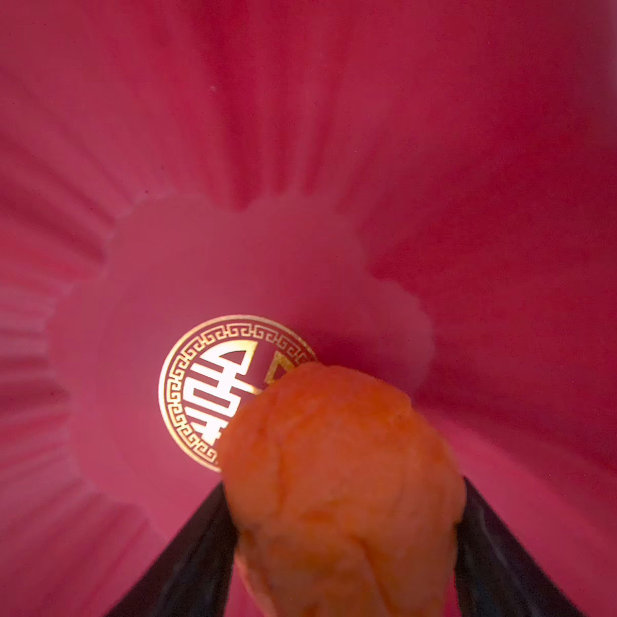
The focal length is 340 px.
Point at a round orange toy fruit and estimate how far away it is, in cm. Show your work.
Pixel: (344, 485)
Edge pixels: (225, 490), (465, 490)
Apparent size = 465 - 225 = 240 px
Real size ≈ 5.5 cm
Depth = focal length * real size / apparent size = 340 * 5.5 / 240 = 7.8 cm
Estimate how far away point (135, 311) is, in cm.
11.5
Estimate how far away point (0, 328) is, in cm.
10.6
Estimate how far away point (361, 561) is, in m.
0.07
